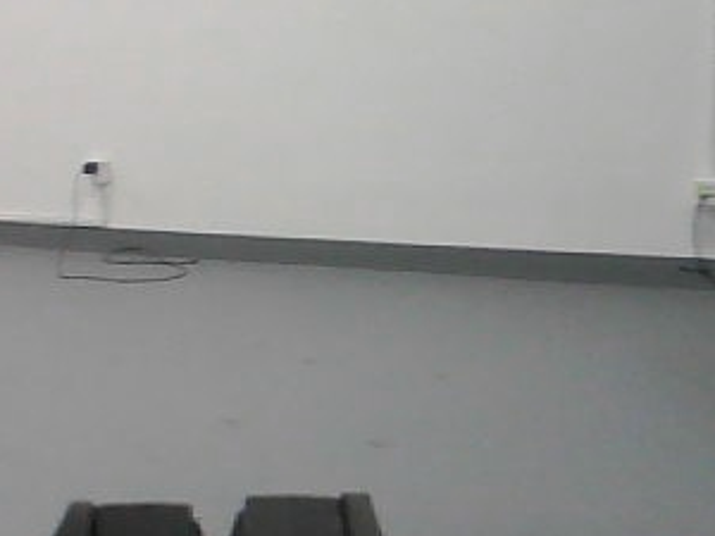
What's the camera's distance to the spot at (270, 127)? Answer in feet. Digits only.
12.6
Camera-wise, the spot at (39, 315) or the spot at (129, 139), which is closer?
spot at (39, 315)
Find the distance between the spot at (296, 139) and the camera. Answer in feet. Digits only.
12.5
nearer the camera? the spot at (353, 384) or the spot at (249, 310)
spot at (353, 384)
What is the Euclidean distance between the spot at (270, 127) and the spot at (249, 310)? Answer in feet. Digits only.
2.4
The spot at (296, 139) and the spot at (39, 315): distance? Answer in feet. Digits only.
3.4
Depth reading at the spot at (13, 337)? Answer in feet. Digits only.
10.4
